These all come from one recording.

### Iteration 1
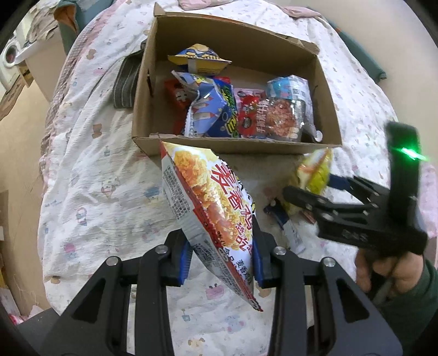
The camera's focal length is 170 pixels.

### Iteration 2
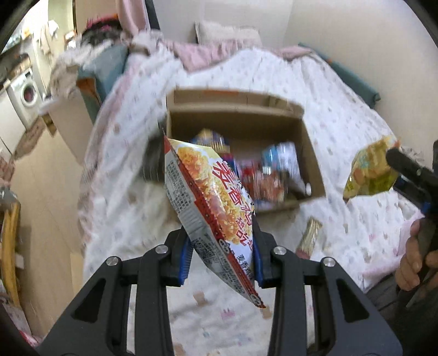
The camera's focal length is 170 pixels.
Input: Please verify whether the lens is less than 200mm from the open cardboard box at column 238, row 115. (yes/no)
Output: No.
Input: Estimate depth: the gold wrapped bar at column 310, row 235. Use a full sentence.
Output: The picture puts the gold wrapped bar at column 310, row 235 at a depth of 306mm.
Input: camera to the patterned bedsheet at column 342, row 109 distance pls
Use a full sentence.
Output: Seen from the camera, the patterned bedsheet at column 342, row 109 lies at a depth of 662mm.
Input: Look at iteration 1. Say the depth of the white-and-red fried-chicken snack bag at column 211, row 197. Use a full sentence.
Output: Measured from the camera, the white-and-red fried-chicken snack bag at column 211, row 197 is 80mm away.
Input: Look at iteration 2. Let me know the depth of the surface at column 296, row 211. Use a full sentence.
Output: The scene depth at the surface at column 296, row 211 is 344mm.
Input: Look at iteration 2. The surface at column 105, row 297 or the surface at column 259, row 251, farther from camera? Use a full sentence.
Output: Measured from the camera, the farther of the surface at column 105, row 297 and the surface at column 259, row 251 is the surface at column 259, row 251.
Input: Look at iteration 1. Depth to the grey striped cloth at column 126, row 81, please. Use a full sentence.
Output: From where the picture was taken, the grey striped cloth at column 126, row 81 is about 212mm away.
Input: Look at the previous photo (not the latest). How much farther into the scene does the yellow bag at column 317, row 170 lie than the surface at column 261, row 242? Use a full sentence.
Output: The offset in depth of the yellow bag at column 317, row 170 relative to the surface at column 261, row 242 is 91mm.
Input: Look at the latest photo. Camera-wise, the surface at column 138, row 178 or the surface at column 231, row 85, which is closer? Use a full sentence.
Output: In the comparison between the surface at column 138, row 178 and the surface at column 231, row 85, the closer to the camera is the surface at column 138, row 178.
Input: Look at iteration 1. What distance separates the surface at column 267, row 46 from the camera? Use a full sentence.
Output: The distance between the lens and the surface at column 267, row 46 is 214mm.
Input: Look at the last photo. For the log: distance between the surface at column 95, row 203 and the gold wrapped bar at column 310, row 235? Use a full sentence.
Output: The straight-line distance between the surface at column 95, row 203 and the gold wrapped bar at column 310, row 235 is 479mm.
